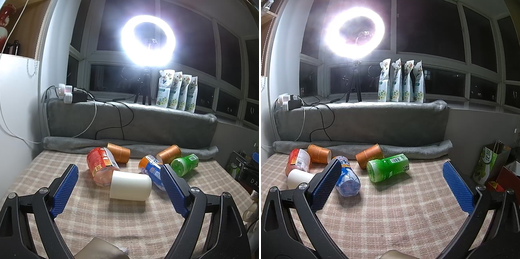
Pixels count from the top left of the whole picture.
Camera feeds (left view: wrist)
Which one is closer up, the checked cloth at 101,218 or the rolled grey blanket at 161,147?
the checked cloth
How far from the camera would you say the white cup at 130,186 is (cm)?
about 25.2 cm
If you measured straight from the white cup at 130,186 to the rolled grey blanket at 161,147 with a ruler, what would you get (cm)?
about 27.1 cm
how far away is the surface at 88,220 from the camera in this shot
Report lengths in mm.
about 195 mm
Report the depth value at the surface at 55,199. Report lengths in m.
about 0.061 m
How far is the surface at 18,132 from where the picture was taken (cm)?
about 30.1 cm
